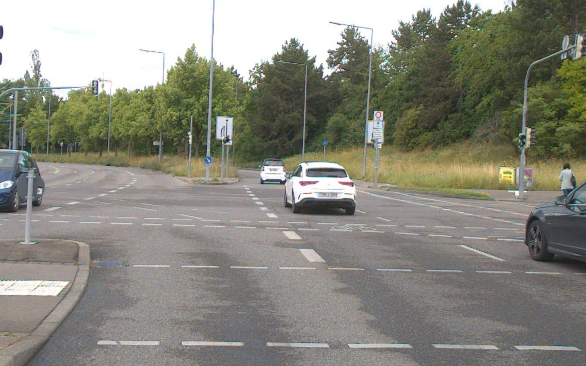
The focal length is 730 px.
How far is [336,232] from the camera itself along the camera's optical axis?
598 inches

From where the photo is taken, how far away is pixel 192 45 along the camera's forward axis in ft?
206

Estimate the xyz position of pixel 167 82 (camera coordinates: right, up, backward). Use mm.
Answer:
(-12357, 9455, -71066)

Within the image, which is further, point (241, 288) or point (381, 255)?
point (381, 255)

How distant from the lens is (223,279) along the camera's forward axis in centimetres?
913

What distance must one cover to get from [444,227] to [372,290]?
29.1 feet

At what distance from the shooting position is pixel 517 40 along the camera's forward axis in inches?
2177

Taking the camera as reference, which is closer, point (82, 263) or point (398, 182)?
point (82, 263)

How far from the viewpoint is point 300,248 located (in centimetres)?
1231

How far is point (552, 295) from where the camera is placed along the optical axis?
866cm

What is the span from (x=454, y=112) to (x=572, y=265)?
61080mm

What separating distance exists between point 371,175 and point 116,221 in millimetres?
39025

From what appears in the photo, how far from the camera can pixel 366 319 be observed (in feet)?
23.3

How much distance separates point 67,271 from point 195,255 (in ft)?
7.84

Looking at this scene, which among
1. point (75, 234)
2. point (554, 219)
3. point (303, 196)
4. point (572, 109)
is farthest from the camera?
point (572, 109)

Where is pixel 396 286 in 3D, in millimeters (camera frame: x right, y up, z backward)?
(1241, -1177, -8890)

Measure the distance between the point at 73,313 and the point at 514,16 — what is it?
6690cm

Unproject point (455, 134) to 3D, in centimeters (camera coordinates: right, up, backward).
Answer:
(1511, 432, -6921)

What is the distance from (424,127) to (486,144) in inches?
388

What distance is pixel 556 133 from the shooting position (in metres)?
49.3

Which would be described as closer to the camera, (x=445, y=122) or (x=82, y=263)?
(x=82, y=263)

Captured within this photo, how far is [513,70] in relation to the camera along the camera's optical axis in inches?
2166

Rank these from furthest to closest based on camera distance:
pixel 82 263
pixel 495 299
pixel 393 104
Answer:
pixel 393 104 > pixel 82 263 > pixel 495 299
